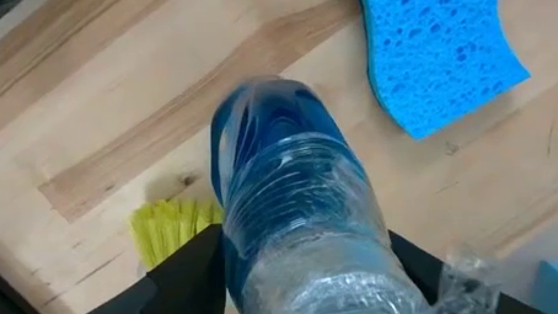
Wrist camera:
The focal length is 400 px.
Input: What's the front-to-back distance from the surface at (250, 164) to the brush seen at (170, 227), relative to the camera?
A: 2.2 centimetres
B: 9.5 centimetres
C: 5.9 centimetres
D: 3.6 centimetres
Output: B
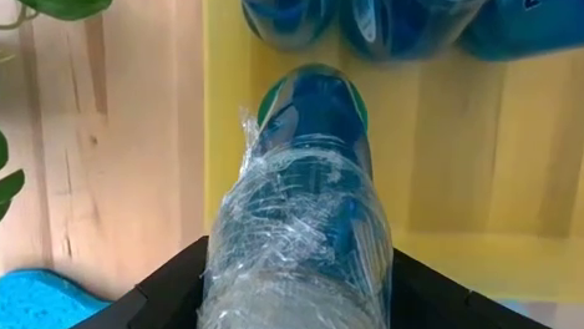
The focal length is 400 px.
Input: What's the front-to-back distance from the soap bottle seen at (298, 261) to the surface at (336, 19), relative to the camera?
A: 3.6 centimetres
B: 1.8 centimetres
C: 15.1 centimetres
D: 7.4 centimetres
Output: C
